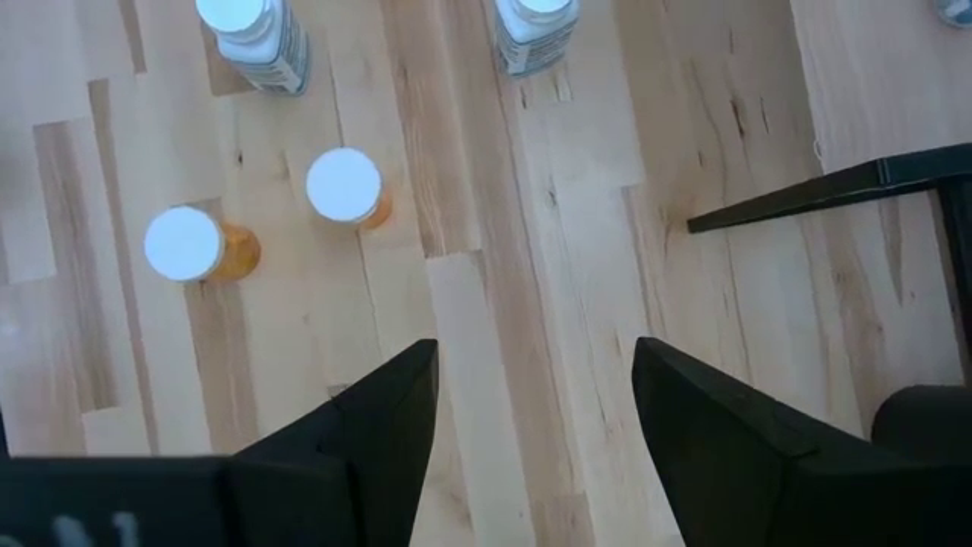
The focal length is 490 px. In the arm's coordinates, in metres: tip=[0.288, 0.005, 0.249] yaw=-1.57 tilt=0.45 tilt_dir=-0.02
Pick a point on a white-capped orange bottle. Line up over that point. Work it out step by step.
White-capped orange bottle: at (201, 248)
Where the gripper would land: (502, 333)
Gap right in the picture: about -0.185 m
Gap up in the picture: about 0.052 m
Picture right, in the arm's axes = (cos(yaw), sin(yaw)) = (cos(-1.57), sin(-1.57)) = (0.001, -1.000)
Picture up, in the arm's axes = (-sin(yaw), cos(yaw)) = (1.000, 0.001)
Move = gap right * picture right + gap up * picture up = -0.185 * (0.001, -1.000) + 0.052 * (1.000, 0.001) = (0.052, 0.185) m
Goal = tip + move = (0.288, 0.005) + (0.052, 0.185) = (0.340, 0.190) m
Length of the move = sqrt(0.052^2 + 0.185^2) = 0.192 m
Lined up already (within 0.02 m)? 0.192 >= 0.02, so no
